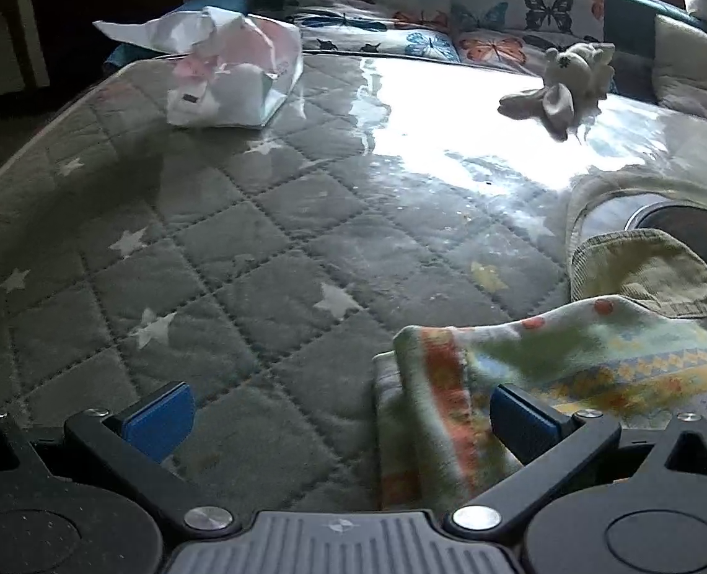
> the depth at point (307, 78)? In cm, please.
Roughly 41.9 centimeters.
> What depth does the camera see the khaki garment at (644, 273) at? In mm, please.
Looks like 222 millimeters.
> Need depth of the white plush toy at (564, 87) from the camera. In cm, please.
About 38.0 centimeters.
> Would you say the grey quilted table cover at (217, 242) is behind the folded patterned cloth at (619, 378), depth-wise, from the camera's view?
yep
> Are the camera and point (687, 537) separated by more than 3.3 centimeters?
yep
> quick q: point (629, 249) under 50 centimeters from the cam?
yep
